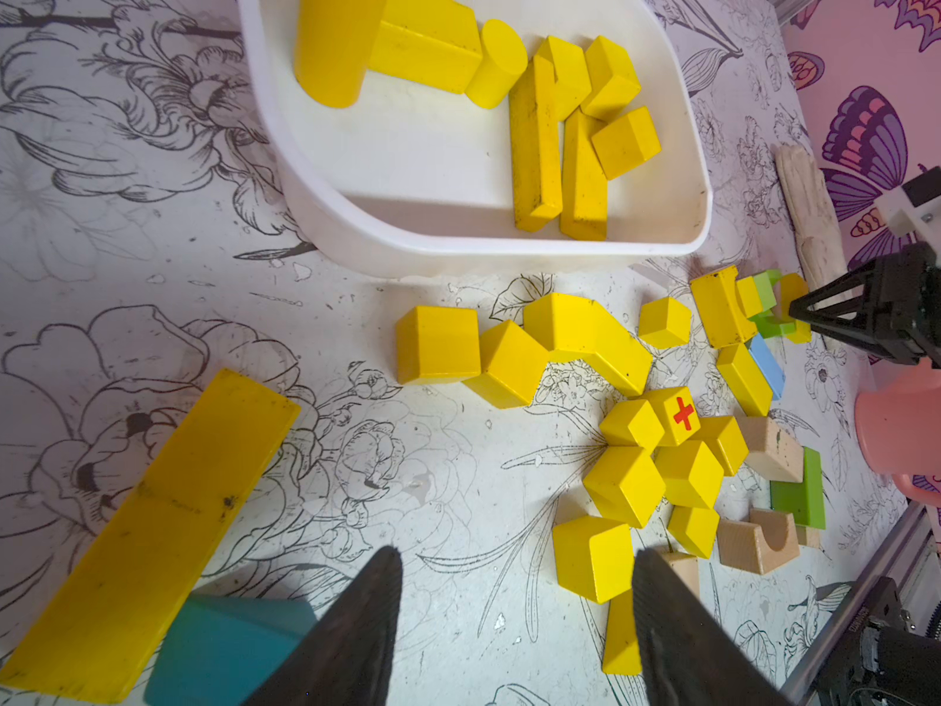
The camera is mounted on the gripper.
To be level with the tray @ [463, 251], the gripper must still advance 8.0 centimetres.
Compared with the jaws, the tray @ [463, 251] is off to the left.
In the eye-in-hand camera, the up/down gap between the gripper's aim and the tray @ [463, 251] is 5.2 centimetres up.
